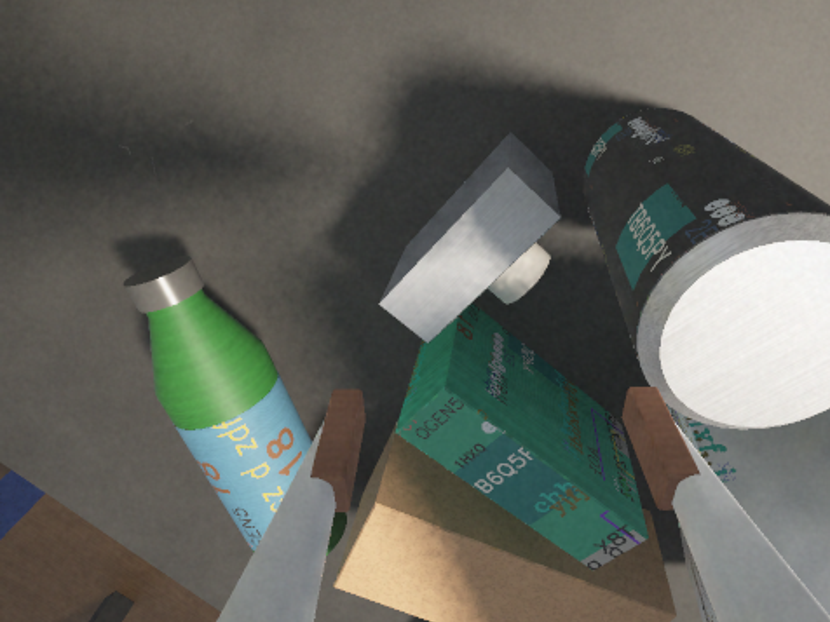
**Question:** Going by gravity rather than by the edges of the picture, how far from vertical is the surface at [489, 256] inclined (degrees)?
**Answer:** 90

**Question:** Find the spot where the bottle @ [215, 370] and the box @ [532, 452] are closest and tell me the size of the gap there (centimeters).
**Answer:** 7.3

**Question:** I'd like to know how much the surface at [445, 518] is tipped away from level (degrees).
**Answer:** 89

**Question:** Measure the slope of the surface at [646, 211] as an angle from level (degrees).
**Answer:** 90

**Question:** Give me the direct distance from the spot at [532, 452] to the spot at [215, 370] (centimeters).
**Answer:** 14.4

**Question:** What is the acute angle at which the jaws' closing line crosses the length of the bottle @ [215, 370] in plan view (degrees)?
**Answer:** 75

